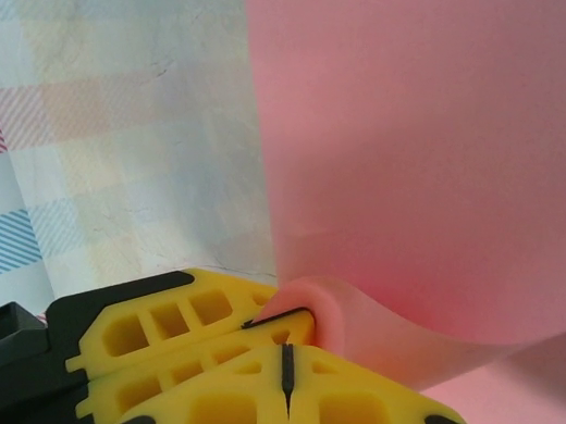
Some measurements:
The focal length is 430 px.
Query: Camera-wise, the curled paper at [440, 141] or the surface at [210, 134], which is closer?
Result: Looks like the curled paper at [440, 141].
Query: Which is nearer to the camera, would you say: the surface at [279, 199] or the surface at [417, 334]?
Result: The surface at [417, 334], I think.
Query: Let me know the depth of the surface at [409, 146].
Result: Looks like 8.9 centimeters.
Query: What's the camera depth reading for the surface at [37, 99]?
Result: Roughly 33.9 centimeters.
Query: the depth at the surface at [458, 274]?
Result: Estimated at 8.9 centimeters.
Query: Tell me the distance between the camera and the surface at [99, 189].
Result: Roughly 27.7 centimeters from the viewpoint.
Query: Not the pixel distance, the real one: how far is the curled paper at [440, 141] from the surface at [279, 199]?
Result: My estimate is 5.7 centimeters.
